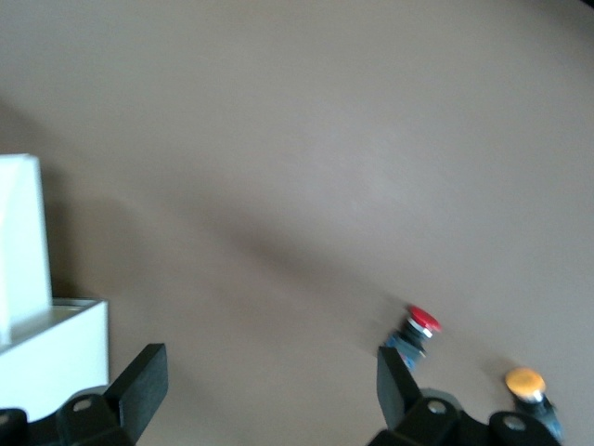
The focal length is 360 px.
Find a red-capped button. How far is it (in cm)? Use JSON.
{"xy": [419, 315], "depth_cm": 42.0}
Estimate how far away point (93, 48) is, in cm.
43.6
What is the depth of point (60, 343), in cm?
38.3
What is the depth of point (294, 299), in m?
0.45
